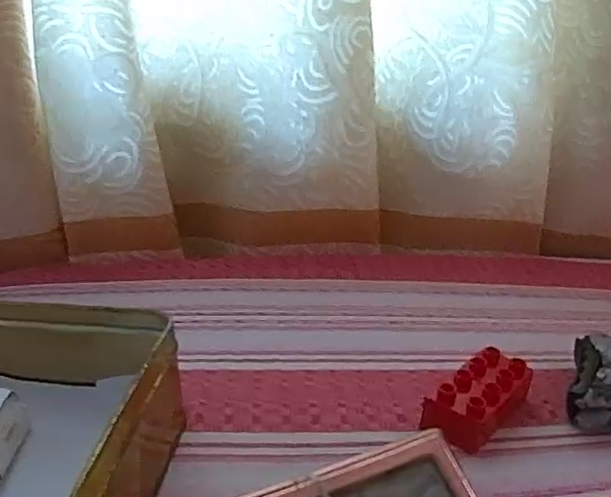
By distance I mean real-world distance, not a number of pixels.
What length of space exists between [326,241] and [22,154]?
0.837 ft

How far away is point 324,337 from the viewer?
1.054 feet

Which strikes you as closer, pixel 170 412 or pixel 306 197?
pixel 170 412

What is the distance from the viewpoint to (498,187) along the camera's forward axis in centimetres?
43.3

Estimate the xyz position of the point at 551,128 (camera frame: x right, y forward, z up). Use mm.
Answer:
(204, 417, 110)

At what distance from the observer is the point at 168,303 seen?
358 mm

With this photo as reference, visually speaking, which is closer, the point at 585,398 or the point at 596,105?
the point at 585,398

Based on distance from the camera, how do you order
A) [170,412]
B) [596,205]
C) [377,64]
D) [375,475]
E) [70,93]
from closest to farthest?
[375,475] → [170,412] → [70,93] → [377,64] → [596,205]

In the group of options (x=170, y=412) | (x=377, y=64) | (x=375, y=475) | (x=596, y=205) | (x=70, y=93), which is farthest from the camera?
(x=596, y=205)

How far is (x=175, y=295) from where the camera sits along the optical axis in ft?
1.214

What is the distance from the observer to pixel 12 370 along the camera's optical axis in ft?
0.844

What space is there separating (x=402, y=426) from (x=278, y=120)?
0.245m

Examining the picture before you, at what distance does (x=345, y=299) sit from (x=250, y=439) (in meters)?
0.155

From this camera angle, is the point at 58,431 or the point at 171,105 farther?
the point at 171,105

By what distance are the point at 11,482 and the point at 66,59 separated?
0.924 ft

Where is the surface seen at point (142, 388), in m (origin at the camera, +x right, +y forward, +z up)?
(-0.060, 0.186, -0.049)

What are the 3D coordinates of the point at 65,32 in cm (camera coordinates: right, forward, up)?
(-16.5, 33.2, 15.9)

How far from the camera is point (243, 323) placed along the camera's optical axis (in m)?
0.335

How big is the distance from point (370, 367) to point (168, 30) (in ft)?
0.998

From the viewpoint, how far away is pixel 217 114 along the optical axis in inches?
16.13

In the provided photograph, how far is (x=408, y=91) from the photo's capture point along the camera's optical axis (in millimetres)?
416

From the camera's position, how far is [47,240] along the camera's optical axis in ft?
1.337

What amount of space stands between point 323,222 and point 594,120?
0.261m
